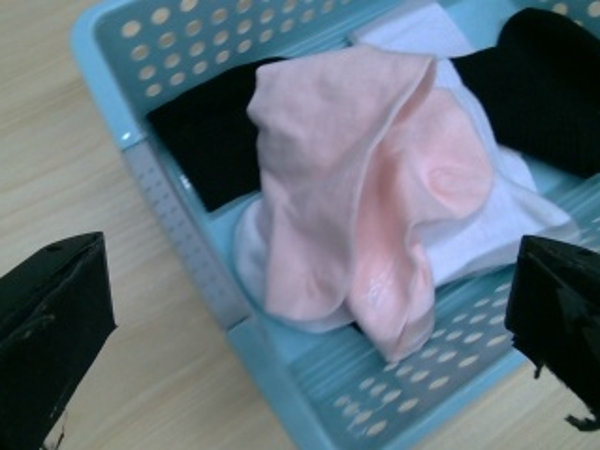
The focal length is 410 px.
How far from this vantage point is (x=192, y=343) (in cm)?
21.8

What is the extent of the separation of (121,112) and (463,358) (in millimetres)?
169

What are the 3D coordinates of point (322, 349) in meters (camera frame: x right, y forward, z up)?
(0.012, 0.223, -0.068)

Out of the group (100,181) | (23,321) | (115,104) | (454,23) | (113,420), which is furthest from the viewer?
(454,23)

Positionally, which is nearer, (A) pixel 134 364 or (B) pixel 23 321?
(B) pixel 23 321

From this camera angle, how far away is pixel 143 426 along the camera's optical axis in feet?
0.67

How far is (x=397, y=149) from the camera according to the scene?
8.84 inches

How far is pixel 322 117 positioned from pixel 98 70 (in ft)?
0.34

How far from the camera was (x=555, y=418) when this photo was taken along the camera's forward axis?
0.773ft

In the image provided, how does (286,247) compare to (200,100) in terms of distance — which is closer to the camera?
(286,247)

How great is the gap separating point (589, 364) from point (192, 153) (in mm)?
205

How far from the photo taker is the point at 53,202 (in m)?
0.23

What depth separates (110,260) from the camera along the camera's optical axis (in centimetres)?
22.2

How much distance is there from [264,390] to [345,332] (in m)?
0.09

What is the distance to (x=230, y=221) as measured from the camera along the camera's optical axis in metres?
0.23

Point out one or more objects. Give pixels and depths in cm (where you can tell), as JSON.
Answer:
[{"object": "light blue perforated plastic basket", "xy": [183, 236], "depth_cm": 14.8}, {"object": "black cloth", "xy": [211, 142], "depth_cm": 23.6}, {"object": "white cloth", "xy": [493, 217], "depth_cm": 22.7}, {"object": "pale pink soft fabric garment", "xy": [362, 198]}]

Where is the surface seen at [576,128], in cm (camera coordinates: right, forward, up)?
(16.1, 25.0, 5.6)

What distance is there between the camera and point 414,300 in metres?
0.20
